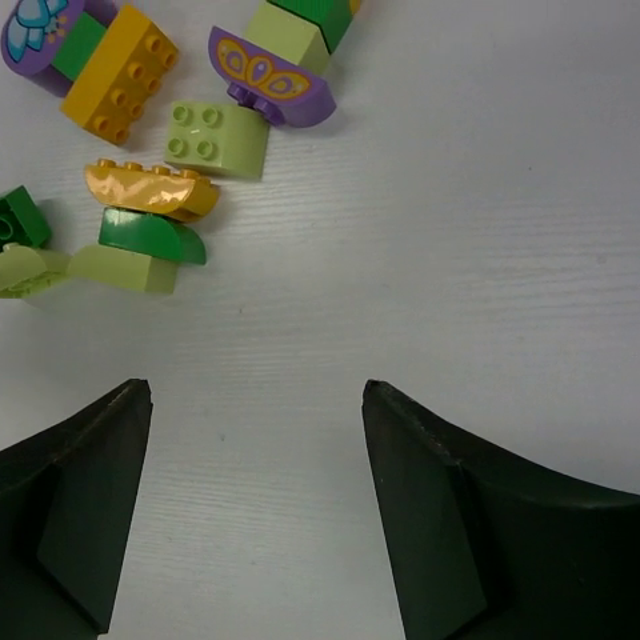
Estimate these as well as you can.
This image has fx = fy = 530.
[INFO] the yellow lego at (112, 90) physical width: 3.5 centimetres.
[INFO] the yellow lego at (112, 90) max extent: 6.0 centimetres.
